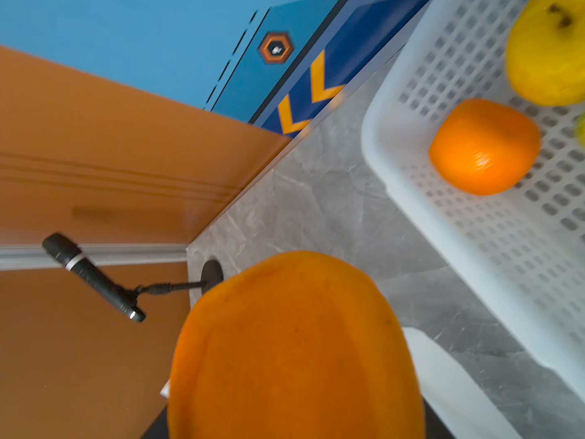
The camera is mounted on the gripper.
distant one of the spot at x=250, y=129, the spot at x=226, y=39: the spot at x=250, y=129
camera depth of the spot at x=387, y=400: 2.5 inches
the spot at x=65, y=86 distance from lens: 13.7 inches
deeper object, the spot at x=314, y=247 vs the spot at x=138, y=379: the spot at x=138, y=379
